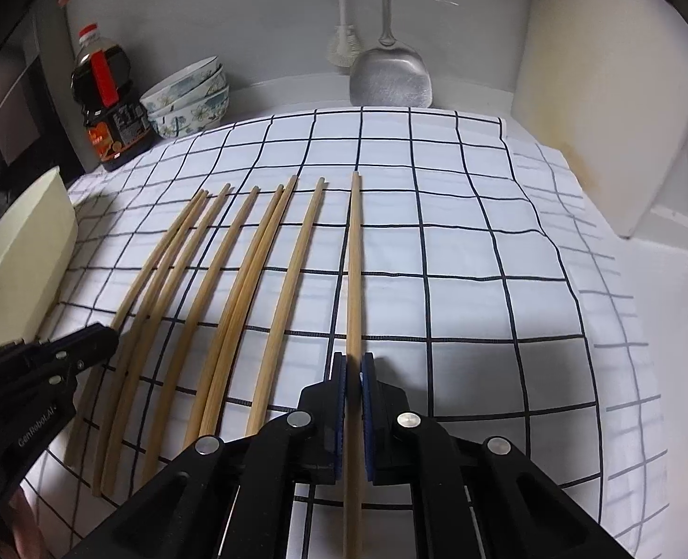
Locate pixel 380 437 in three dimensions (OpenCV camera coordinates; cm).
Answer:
(1.0, 4.2, 6.9)

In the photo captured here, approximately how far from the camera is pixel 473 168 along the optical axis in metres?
0.222

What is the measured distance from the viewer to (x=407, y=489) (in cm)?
9.1

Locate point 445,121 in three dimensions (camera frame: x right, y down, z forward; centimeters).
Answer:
(9.8, -15.7, 24.2)

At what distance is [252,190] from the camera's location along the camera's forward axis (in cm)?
21.3

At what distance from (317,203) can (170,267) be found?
0.113m

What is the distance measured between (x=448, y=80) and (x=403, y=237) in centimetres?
32.1

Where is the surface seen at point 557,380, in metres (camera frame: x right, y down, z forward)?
(0.106, 0.049, 0.108)

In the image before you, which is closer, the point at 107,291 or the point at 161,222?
the point at 107,291

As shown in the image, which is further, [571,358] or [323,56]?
[323,56]

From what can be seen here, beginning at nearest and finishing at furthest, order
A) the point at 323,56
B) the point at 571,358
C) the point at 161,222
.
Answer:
1. the point at 571,358
2. the point at 161,222
3. the point at 323,56

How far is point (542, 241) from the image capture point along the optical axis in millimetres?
160

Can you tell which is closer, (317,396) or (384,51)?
(317,396)

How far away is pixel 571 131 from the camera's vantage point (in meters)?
0.210

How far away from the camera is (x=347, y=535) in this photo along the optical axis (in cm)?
7.9

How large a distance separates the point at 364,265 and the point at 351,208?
50mm

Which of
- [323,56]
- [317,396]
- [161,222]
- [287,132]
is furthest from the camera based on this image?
[323,56]

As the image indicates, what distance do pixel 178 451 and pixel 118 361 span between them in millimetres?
71

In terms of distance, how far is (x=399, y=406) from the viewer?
8.3 cm

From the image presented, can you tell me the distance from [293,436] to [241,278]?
4.42 inches

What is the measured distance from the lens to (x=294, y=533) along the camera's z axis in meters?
0.081

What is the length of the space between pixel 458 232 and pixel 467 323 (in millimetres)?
65

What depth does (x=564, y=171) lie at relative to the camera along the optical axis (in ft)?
0.695
